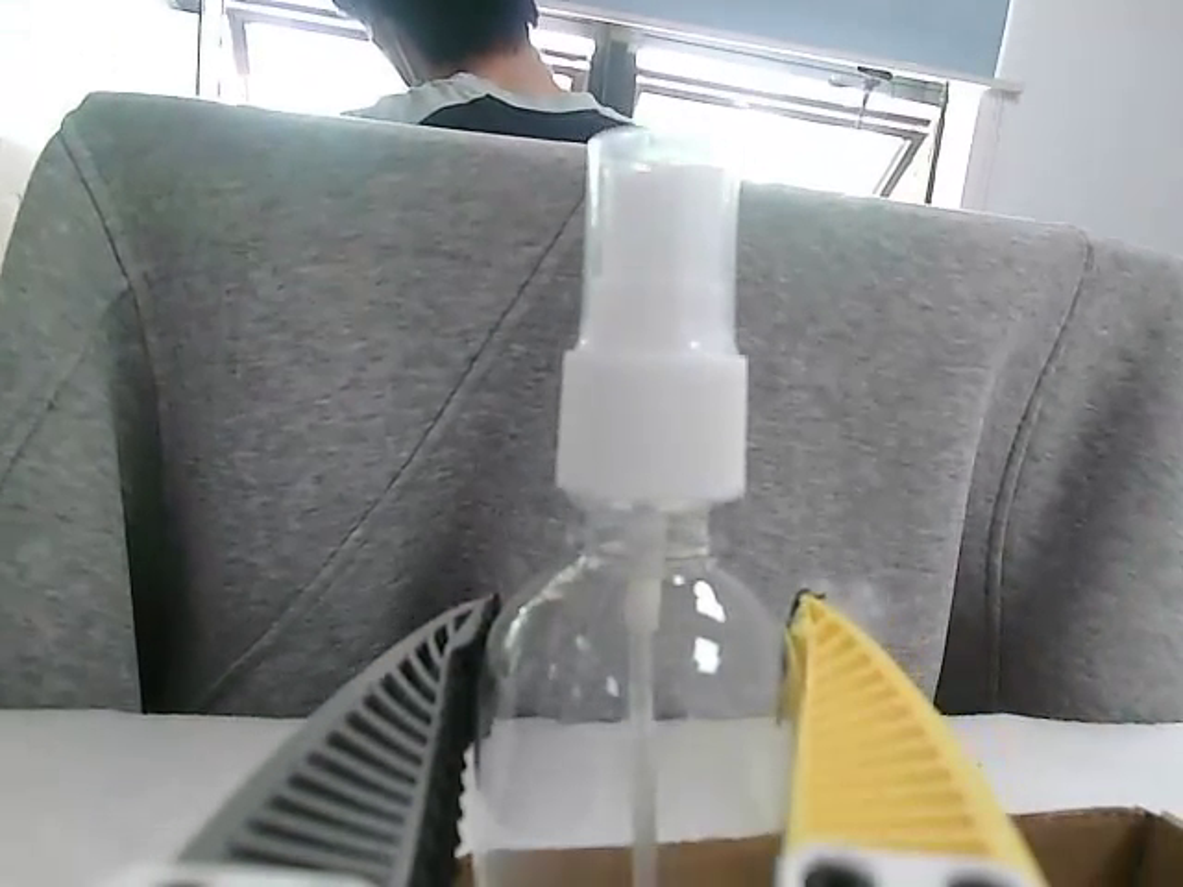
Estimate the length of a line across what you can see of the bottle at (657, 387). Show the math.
Physical size ≈ 8.4 cm
Endpoints: (622, 848), (676, 139)
Apparent size = √((676 − 622)² + (848 − 139)²) = 711 px
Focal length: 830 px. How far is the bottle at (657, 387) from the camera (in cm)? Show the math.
Depth = focal length × physical size ÷ apparent size = 830 × 8.4 ÷ 711 = 9.8 cm
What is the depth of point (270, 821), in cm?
8.0
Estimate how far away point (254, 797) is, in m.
0.082
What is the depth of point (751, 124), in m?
2.811
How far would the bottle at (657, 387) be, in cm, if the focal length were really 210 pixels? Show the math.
Depth = focal length × physical size ÷ apparent size = 210 × 8.4 ÷ 711 = 2.5 cm
